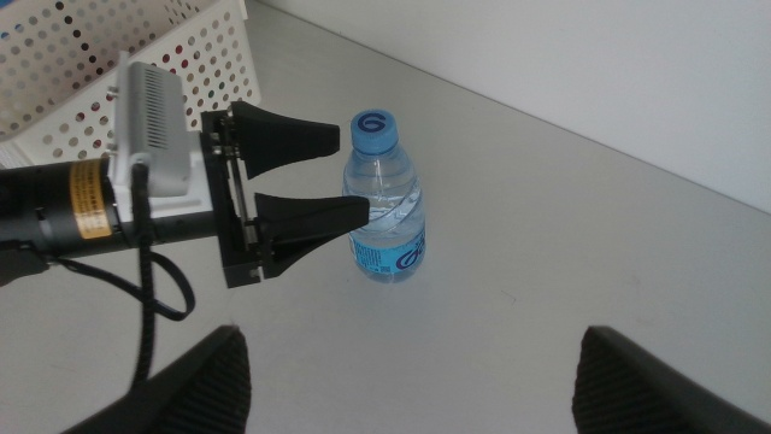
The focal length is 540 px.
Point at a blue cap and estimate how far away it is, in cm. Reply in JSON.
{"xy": [374, 124], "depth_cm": 37.7}
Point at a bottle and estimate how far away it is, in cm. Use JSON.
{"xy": [381, 180], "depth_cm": 39.6}
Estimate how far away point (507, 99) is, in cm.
62.4
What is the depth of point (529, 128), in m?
0.596
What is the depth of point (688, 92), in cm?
48.4
